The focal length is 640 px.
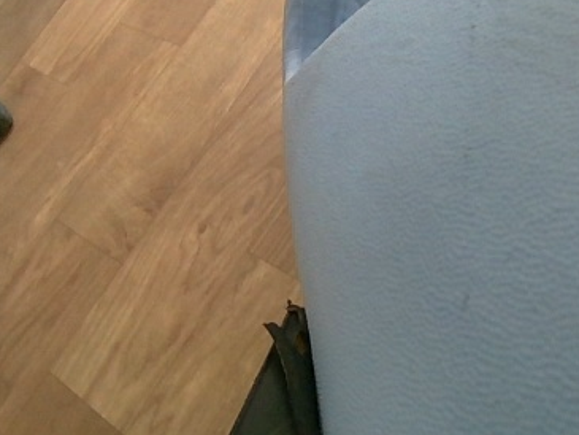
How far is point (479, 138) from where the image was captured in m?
0.063

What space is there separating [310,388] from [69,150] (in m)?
0.713

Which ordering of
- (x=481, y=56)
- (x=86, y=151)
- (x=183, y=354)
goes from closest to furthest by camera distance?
(x=481, y=56) → (x=183, y=354) → (x=86, y=151)

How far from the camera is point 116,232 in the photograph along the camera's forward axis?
655 millimetres

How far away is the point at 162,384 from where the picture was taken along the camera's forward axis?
1.873ft

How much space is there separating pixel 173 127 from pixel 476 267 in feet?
2.147

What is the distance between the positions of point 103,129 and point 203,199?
0.174m

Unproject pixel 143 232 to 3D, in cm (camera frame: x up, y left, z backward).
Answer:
(-1.5, 15.0, -64.5)

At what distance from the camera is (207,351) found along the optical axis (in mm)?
570

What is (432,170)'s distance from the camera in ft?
0.213

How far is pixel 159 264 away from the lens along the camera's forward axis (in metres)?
0.629

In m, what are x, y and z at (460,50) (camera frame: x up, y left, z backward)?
(0.017, -0.018, -0.066)

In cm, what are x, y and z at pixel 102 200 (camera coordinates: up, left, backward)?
(1.8, 20.4, -68.2)

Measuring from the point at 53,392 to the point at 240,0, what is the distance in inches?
18.73

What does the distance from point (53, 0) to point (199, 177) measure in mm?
401

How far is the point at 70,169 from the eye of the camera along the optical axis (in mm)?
716

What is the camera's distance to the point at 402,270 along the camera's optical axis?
6.7cm

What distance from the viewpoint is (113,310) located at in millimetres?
617

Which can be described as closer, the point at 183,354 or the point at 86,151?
the point at 183,354

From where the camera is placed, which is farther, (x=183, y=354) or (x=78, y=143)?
(x=78, y=143)

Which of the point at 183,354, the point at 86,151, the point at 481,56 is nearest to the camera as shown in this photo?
the point at 481,56

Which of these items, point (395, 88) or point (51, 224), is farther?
point (51, 224)

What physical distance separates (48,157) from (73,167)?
43mm
